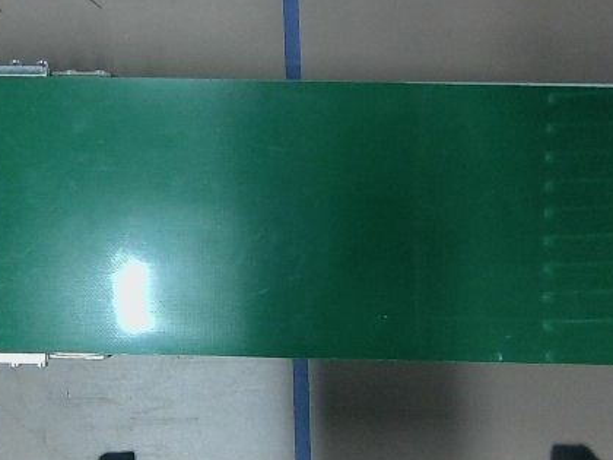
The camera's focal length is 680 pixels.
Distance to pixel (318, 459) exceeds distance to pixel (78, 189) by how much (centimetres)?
7.6
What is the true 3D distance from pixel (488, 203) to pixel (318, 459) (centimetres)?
19.9
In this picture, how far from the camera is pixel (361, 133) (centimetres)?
36.6
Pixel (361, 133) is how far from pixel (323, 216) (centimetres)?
5.0
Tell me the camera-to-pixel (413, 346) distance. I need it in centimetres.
37.0
